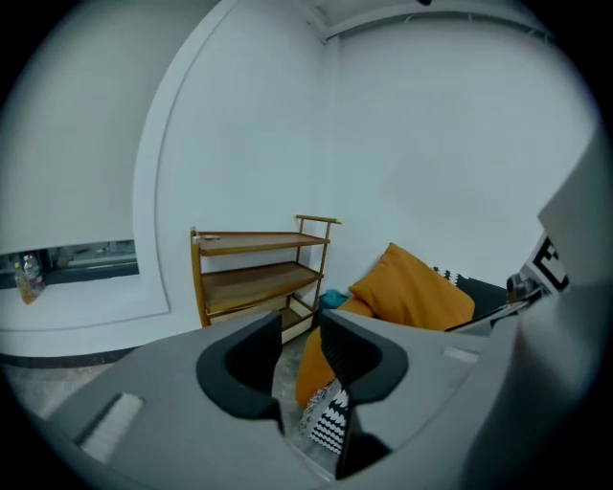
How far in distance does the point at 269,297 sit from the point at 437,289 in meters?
0.720

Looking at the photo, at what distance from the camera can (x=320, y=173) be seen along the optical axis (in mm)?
1038

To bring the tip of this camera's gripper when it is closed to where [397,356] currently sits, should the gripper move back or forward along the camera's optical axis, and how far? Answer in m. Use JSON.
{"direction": "back", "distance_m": 0.064}

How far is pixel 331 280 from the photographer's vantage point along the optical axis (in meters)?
1.061

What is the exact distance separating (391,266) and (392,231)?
1.010 feet

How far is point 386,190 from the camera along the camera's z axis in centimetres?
75.5

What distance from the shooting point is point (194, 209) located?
558 millimetres

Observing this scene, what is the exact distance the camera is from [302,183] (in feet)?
3.254

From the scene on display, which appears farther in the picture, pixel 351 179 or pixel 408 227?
pixel 351 179

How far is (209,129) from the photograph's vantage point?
49.0 cm

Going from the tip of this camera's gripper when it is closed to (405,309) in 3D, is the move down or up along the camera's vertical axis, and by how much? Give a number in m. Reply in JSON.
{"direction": "down", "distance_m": 0.166}

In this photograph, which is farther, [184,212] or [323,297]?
[323,297]

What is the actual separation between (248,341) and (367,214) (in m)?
0.914

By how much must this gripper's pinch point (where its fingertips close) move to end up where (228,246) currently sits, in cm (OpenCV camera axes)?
(-27.1, -4.7, 35.1)

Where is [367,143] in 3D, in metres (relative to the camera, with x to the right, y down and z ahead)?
(0.402, -0.659, 0.781)

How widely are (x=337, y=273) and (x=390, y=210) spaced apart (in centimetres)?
55.2

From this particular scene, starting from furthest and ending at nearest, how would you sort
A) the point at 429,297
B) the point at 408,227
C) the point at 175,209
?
the point at 408,227, the point at 175,209, the point at 429,297

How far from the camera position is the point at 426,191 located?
2.009 ft

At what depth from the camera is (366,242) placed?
2.844ft

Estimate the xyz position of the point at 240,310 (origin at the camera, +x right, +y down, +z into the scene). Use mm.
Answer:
(-421, 435, 853)

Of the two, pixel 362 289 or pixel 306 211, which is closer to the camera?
pixel 362 289

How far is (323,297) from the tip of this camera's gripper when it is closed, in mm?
906

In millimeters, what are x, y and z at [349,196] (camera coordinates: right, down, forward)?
(292, -319, 912)

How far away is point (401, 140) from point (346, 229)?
664mm

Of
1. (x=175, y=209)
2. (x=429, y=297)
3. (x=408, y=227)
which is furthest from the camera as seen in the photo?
(x=408, y=227)

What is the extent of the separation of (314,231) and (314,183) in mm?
368

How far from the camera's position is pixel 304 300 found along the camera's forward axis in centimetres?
109.1
